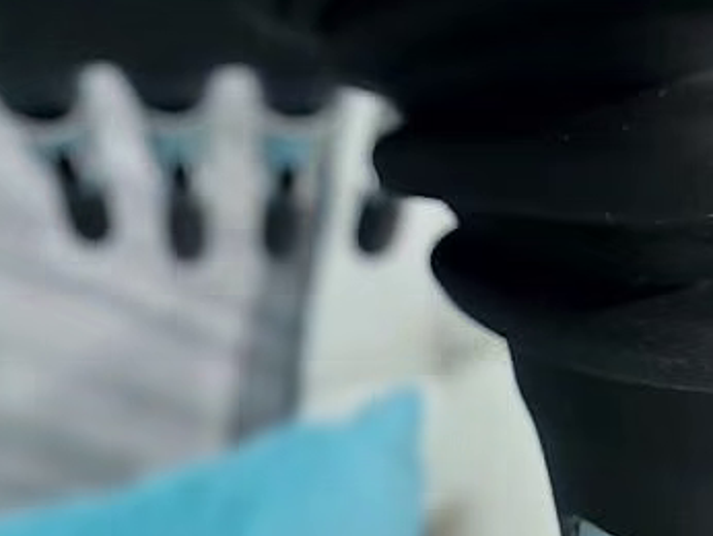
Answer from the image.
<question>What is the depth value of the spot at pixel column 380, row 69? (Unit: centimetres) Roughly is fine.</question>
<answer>In camera coordinates, the spot at pixel column 380, row 69 has a depth of 8 centimetres.</answer>
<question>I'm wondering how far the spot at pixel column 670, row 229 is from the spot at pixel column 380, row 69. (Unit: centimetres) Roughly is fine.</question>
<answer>The estimated distance from the spot at pixel column 670, row 229 to the spot at pixel column 380, row 69 is 4 centimetres.</answer>
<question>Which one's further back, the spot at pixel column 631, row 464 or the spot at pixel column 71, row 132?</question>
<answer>From the camera's viewpoint, the farther of the spot at pixel column 631, row 464 and the spot at pixel column 71, row 132 is the spot at pixel column 71, row 132.</answer>
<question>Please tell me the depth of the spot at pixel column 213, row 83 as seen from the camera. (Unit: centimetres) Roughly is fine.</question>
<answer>The distance from the camera to the spot at pixel column 213, row 83 comes out to 11 centimetres.</answer>
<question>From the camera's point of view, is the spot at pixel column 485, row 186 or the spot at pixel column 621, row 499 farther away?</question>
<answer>Of the spot at pixel column 621, row 499 and the spot at pixel column 485, row 186, the one sitting further away is the spot at pixel column 621, row 499.</answer>
